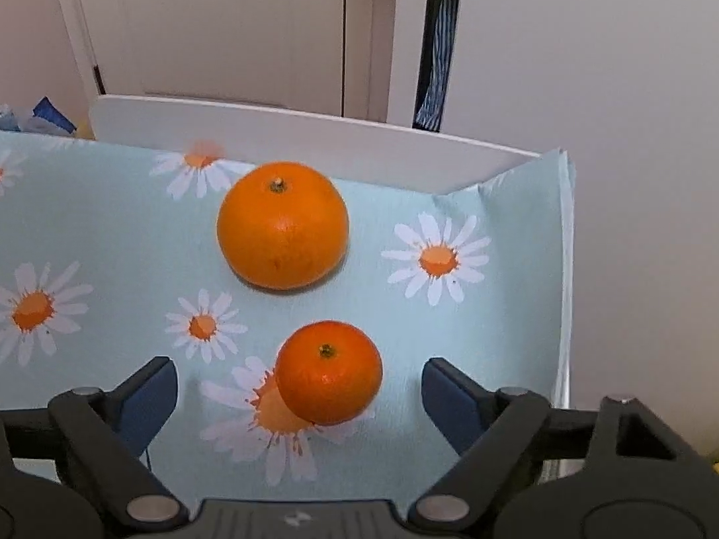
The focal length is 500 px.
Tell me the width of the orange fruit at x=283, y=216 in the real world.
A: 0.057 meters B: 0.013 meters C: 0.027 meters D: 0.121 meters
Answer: A
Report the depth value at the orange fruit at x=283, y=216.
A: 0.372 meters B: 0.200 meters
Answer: B
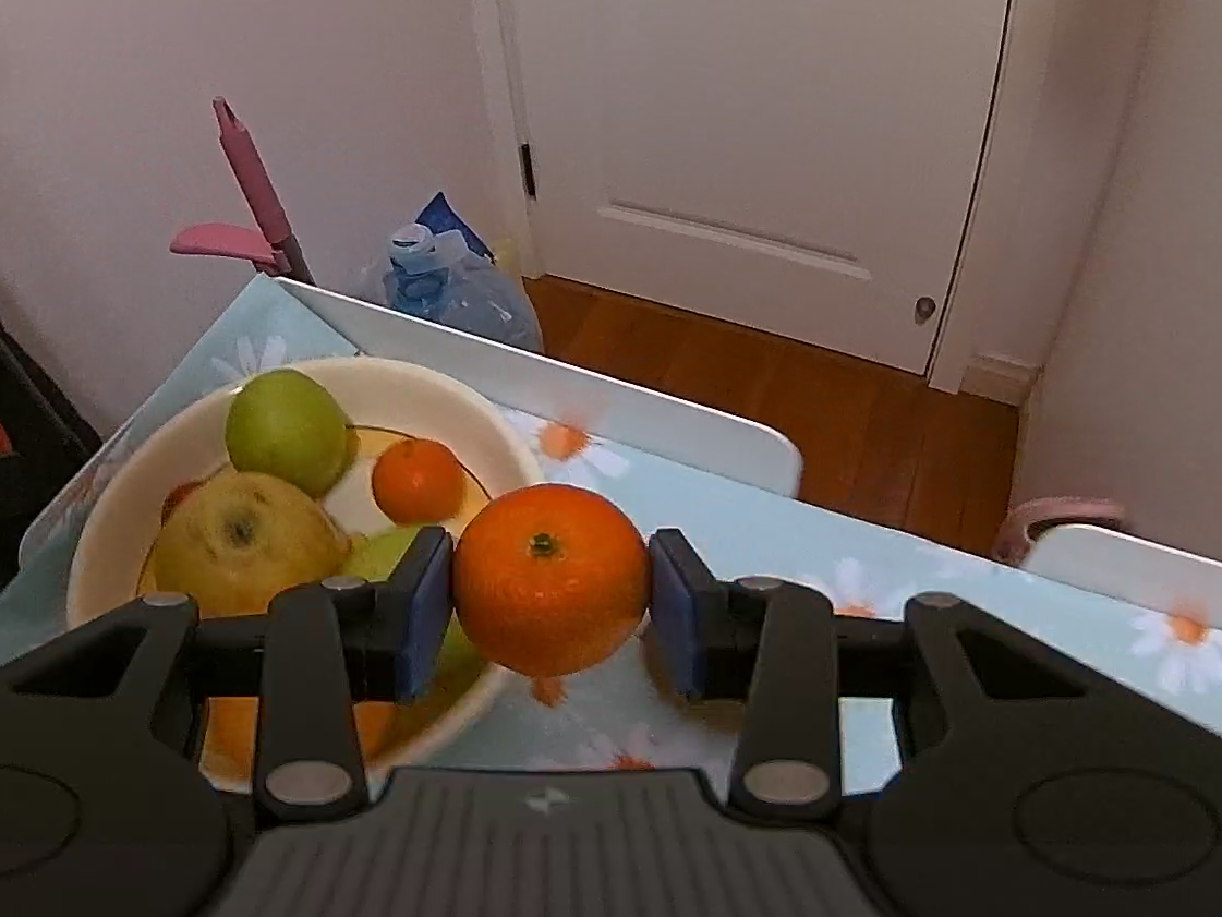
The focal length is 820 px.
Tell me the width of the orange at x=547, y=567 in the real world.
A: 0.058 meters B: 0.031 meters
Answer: B
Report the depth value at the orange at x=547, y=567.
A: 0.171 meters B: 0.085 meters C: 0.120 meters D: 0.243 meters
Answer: C
